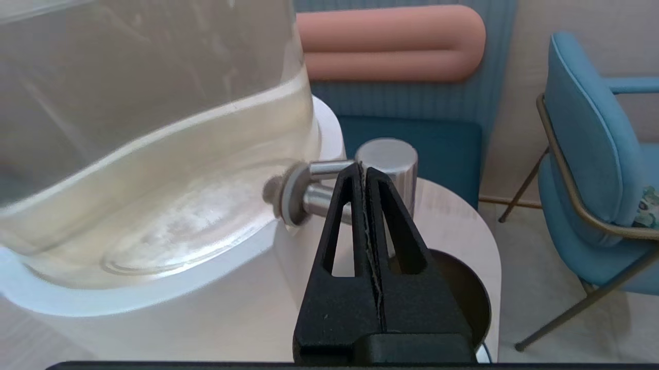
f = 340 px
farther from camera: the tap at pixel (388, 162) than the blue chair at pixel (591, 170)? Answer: nope
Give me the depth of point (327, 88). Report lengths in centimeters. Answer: 120
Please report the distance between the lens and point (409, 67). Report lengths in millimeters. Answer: 1005
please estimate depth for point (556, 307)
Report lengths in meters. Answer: 1.01
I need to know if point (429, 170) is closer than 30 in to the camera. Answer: nope
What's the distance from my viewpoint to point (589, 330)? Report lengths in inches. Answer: 37
